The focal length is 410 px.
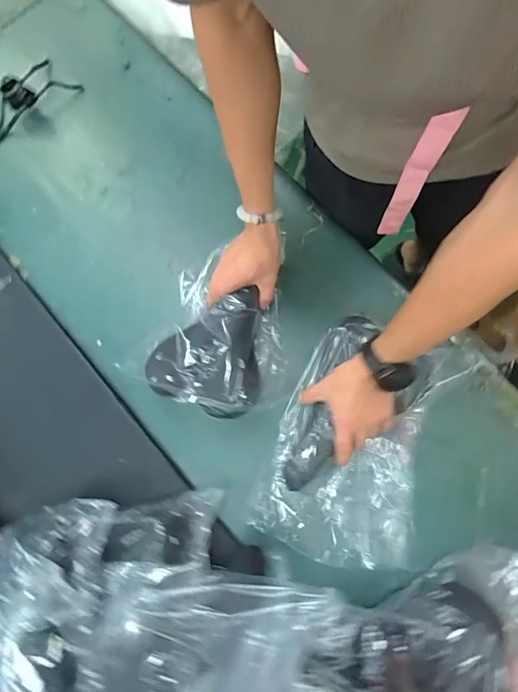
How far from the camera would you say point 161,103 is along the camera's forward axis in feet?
2.476

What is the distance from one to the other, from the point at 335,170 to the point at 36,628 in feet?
2.200

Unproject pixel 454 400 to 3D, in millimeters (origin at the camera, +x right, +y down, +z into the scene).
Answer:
(298, 83, 618)

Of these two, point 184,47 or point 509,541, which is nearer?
point 509,541

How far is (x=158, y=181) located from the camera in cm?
72.0

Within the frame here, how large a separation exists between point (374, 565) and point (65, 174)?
2.646 feet

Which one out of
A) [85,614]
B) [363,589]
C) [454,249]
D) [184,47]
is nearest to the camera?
[454,249]

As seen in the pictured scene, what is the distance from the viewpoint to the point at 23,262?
692 millimetres

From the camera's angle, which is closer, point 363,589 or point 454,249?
point 454,249

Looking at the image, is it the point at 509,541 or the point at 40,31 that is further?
the point at 40,31

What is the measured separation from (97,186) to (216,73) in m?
0.364

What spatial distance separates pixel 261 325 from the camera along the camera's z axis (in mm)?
655

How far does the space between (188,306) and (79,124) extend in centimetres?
41.3

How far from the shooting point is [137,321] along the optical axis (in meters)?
0.673

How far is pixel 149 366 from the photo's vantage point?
0.568m

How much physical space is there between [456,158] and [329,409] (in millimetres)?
357

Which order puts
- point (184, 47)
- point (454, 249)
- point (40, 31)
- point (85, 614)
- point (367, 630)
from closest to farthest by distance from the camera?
point (454, 249)
point (85, 614)
point (367, 630)
point (40, 31)
point (184, 47)

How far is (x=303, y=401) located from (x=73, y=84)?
0.718 m

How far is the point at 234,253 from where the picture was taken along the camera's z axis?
0.577 meters

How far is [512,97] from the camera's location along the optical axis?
346 millimetres

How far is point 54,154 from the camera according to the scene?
0.753m

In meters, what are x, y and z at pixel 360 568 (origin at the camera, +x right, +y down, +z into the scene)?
(0.142, 0.311, 0.562)

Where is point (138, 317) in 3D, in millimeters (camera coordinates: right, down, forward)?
(-195, -46, 675)
